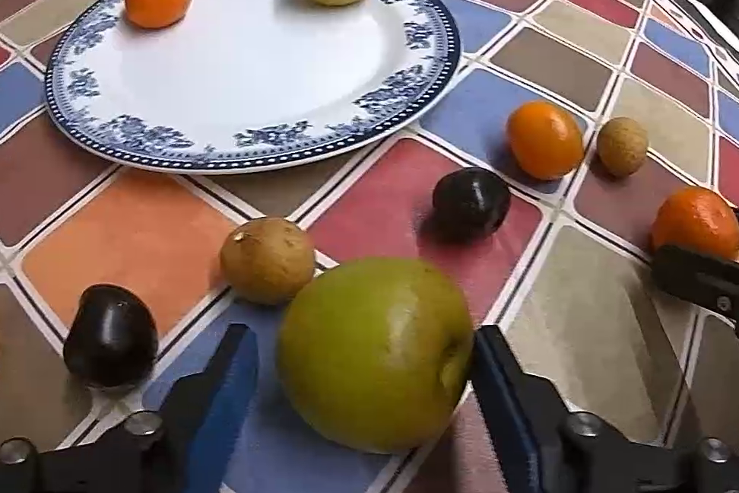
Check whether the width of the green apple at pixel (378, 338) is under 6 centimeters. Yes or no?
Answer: Yes.
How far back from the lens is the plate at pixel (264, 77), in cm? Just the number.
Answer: 20.6
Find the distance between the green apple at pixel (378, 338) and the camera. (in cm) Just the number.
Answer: 9.3
